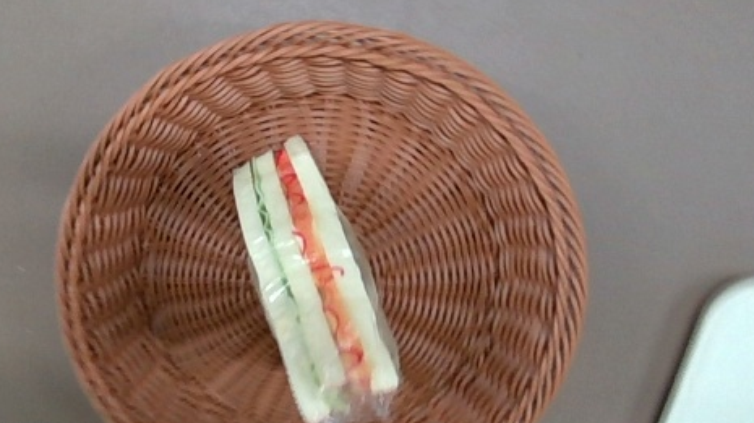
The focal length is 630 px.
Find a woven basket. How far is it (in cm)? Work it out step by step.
Pixel: (449, 187)
Opposite edges: (57, 273), (584, 273)
Apparent size = 584 − 57 = 527 px
True size ≈ 28.7 cm
Depth = focal length × true size / apparent size = 630 × 28.7 / 527 = 34.3 cm
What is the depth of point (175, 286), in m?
0.39
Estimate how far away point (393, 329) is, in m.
0.39
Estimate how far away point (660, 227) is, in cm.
38.7
